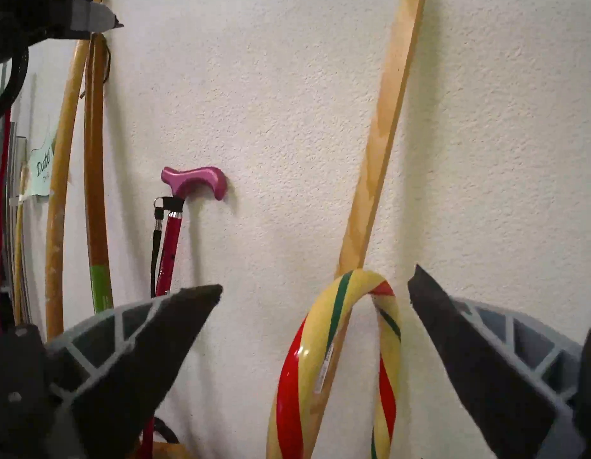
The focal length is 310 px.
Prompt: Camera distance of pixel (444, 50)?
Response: about 26.6 centimeters

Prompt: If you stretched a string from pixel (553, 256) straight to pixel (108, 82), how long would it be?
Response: about 70.4 centimeters

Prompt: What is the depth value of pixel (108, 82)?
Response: about 51.9 centimeters

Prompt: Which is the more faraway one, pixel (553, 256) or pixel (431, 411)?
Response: pixel (431, 411)

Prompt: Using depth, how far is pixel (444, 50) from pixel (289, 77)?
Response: about 17.4 centimeters

